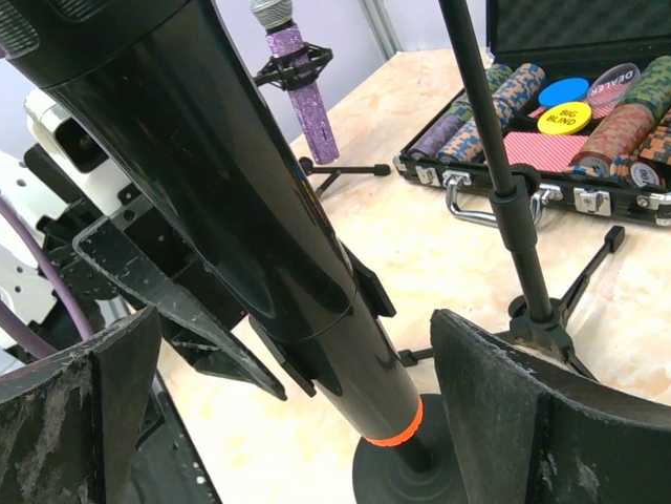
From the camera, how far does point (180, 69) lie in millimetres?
111

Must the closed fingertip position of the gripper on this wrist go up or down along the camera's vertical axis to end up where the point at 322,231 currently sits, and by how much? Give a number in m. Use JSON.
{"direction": "up", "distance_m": 0.029}

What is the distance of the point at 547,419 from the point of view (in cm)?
8.1

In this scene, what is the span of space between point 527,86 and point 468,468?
0.527 m

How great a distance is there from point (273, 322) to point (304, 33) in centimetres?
80.6

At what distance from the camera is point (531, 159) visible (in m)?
0.472

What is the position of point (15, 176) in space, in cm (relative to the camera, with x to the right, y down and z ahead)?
(-23.8, -5.6, 32.0)

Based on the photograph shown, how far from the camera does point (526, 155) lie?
47.7cm

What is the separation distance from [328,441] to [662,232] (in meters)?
0.314

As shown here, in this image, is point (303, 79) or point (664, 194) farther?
point (303, 79)

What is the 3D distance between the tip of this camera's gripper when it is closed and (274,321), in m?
0.030

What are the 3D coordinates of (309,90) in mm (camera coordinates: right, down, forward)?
(-34, -205, 578)

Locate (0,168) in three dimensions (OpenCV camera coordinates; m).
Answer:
(-0.247, -0.062, 0.317)

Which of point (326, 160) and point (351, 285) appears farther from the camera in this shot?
point (326, 160)

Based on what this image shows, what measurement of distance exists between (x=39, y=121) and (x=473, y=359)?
0.196 meters

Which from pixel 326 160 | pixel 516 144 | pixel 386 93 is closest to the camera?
pixel 516 144

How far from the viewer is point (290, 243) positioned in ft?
0.506

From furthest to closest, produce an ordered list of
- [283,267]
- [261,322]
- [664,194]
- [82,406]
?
[664,194], [261,322], [283,267], [82,406]

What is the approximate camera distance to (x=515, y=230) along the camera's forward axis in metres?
0.259

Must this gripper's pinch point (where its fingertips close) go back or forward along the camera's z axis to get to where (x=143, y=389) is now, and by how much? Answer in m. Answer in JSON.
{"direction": "back", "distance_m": 0.022}

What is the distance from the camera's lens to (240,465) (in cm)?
39.2

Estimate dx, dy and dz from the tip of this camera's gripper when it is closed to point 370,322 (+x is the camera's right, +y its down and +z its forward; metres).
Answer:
(0.029, 0.010, 0.058)

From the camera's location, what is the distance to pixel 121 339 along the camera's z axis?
110mm

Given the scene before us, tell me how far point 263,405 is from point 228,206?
33.7cm

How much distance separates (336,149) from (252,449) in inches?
16.03

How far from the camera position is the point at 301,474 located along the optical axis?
1.186 ft
